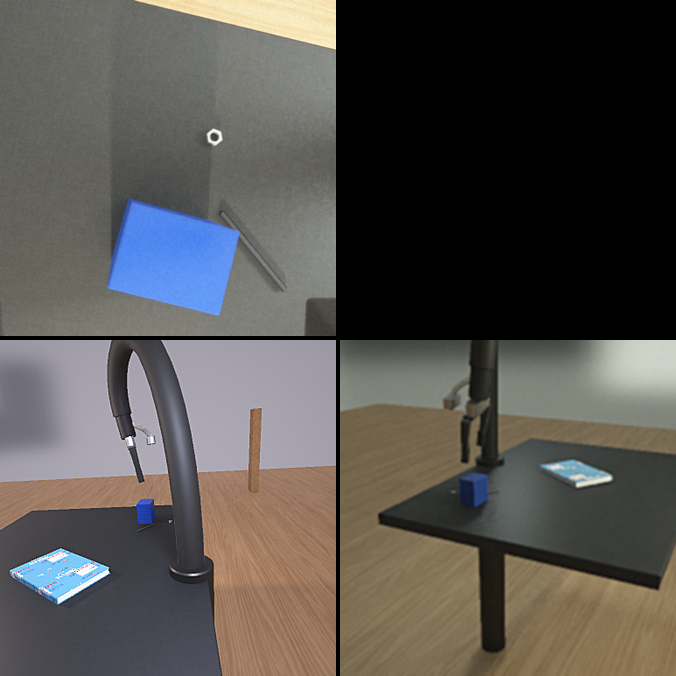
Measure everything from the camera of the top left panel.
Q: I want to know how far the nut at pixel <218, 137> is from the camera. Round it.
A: I'd say 9 in.
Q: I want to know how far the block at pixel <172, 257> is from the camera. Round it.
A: I'd say 6 in.
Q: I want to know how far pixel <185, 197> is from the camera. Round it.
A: I'd say 9 in.
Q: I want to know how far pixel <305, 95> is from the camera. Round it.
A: I'd say 10 in.
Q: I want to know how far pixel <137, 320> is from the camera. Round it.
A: I'd say 9 in.
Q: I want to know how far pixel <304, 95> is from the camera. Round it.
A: I'd say 10 in.
